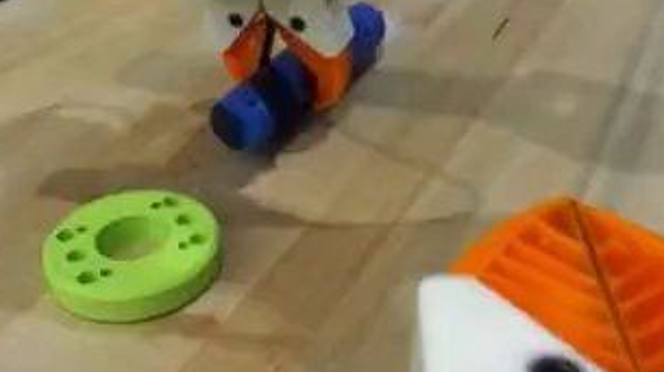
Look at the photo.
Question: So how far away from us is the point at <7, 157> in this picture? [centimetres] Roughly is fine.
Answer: 52

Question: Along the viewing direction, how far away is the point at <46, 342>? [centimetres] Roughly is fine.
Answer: 39

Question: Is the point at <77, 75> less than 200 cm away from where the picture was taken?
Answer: yes

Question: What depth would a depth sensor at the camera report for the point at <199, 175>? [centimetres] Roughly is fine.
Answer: 50

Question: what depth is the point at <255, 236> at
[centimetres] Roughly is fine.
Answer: 45

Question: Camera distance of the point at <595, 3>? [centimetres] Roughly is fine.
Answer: 73

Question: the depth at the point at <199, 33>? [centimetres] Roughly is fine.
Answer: 67

